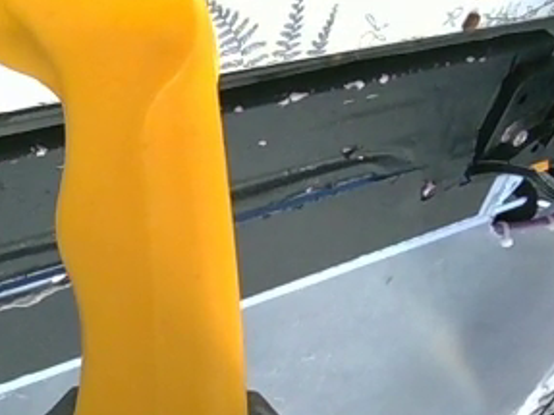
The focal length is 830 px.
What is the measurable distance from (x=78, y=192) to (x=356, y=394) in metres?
0.53

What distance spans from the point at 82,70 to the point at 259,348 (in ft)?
1.23

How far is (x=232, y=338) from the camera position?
0.349 ft

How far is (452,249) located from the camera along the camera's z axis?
0.54m

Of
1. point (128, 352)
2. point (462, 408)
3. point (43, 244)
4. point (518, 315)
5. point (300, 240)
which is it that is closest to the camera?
point (128, 352)

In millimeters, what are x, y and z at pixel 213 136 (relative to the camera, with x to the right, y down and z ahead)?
(-9, -9, 112)

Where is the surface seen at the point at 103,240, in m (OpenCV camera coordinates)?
(-0.022, 0.004, 0.105)

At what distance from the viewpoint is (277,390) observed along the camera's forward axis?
0.52m

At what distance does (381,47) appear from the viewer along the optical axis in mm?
370

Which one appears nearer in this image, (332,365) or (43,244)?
(43,244)

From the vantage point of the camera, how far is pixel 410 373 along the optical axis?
2.125ft

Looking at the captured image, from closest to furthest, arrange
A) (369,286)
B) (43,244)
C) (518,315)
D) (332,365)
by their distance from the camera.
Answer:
(43,244), (369,286), (332,365), (518,315)

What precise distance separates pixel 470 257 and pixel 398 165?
159 mm

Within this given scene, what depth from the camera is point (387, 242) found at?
477mm

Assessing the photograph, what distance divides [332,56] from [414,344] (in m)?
0.31

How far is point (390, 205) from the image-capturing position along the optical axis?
45.3 cm

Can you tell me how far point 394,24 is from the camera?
1.188 ft

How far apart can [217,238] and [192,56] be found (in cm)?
2.4

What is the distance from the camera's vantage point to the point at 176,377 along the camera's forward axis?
10.1 centimetres

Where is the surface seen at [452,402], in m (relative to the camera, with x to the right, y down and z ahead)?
(0.159, 0.179, 0.767)

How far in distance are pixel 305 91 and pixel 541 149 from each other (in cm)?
20.4
